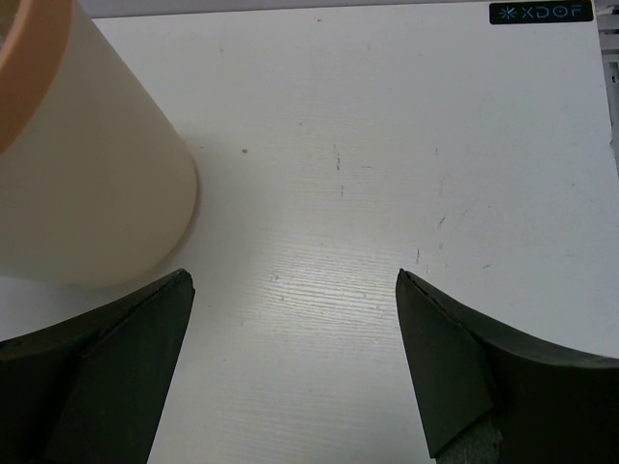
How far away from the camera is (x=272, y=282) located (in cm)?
38.9

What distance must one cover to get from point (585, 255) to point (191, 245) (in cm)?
39.5

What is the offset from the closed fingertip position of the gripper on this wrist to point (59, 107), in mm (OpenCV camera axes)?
(-142, -94, 73)

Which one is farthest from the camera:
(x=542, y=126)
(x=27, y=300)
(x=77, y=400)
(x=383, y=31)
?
(x=383, y=31)

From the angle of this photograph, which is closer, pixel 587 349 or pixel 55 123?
pixel 55 123

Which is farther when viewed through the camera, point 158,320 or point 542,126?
point 542,126

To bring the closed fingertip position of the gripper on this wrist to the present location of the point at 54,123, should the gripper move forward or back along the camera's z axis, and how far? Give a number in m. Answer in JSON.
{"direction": "forward", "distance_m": 0.073}

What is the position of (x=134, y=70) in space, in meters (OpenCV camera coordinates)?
(-0.239, -0.230, 0.514)

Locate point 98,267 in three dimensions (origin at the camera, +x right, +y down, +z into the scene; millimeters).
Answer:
(-192, 27, 342)

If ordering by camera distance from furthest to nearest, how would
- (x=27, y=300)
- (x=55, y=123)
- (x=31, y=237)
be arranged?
(x=27, y=300) → (x=31, y=237) → (x=55, y=123)

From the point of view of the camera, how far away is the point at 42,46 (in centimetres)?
20.2

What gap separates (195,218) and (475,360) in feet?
1.269

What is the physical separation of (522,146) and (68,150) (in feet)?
1.343

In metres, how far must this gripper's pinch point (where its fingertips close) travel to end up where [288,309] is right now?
0.235

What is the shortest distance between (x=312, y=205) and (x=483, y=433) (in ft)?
1.120

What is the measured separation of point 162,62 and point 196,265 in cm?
29.7

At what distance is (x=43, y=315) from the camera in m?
0.419

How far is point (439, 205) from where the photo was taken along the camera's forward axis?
387 millimetres

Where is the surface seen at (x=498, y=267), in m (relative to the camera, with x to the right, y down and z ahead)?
(0.180, 0.028, 0.359)

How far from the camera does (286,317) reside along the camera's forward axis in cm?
37.5

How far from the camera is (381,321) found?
1.181 ft

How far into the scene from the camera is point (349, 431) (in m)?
0.335

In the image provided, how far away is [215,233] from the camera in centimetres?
41.7

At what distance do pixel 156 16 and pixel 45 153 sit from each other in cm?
41.6

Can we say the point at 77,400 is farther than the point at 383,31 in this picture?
No

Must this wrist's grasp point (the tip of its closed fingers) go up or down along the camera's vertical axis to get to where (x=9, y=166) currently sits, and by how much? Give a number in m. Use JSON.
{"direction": "up", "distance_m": 0.056}

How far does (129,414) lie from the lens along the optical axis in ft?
0.321
